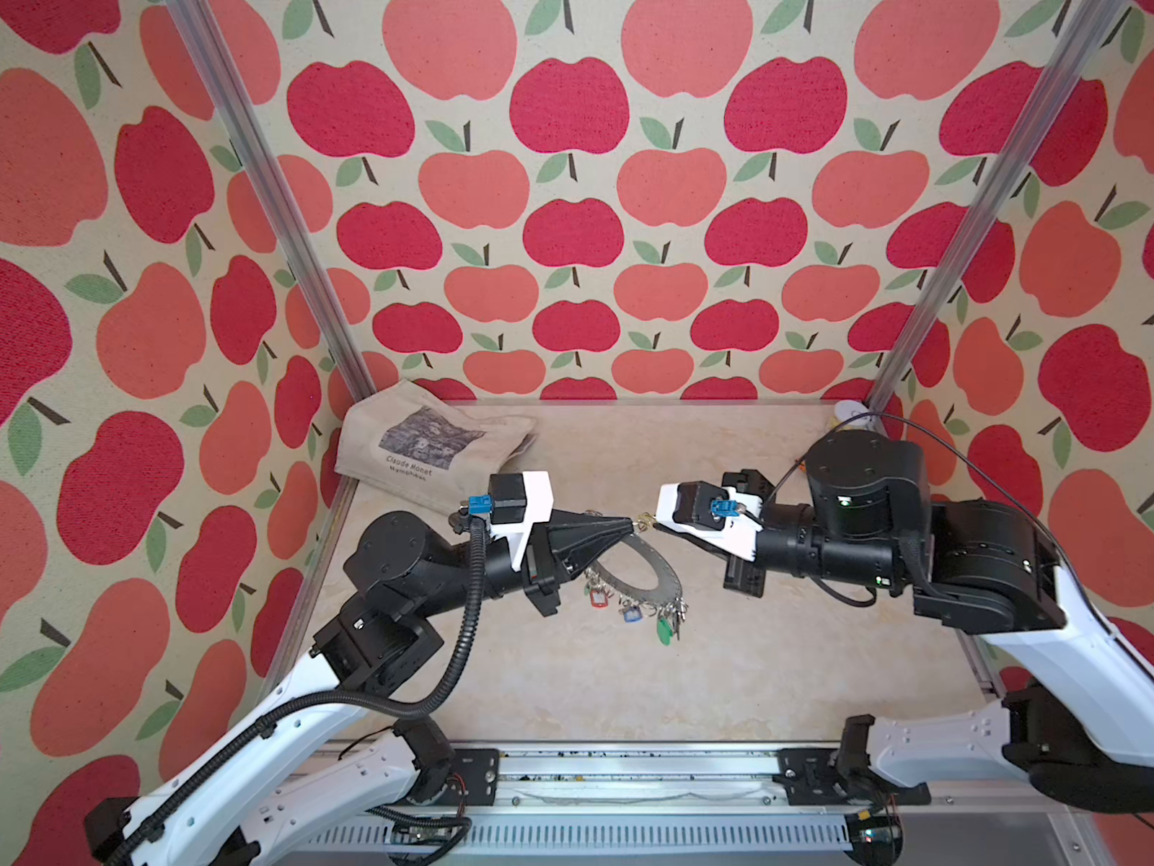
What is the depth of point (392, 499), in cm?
106.7
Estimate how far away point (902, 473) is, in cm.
32.4
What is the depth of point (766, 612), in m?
0.915
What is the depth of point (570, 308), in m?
1.101
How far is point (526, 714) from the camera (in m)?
0.812
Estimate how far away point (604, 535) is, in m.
0.474
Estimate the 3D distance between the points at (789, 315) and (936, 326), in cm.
28.0
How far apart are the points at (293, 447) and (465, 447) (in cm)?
31.1
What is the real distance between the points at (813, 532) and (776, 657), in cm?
53.9
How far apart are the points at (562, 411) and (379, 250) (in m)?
0.492
